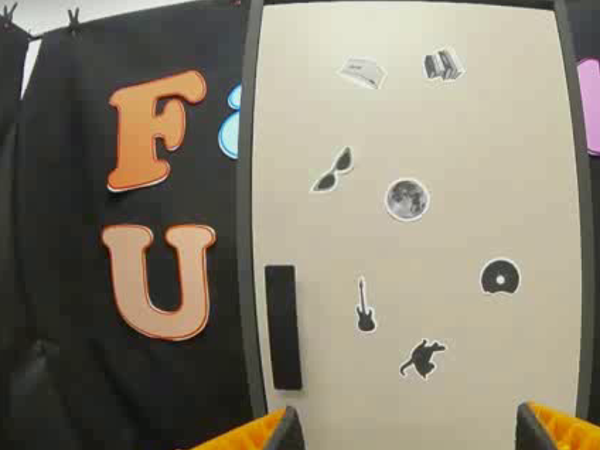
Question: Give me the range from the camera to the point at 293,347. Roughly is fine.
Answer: approx. 42 centimeters

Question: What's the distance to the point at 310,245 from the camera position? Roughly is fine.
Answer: approx. 45 centimeters

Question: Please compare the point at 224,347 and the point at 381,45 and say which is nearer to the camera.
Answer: the point at 381,45

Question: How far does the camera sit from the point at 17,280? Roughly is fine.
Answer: approx. 104 centimeters

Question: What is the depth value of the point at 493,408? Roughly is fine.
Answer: approx. 42 centimeters

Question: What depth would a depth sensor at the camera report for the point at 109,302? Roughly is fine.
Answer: approx. 105 centimeters

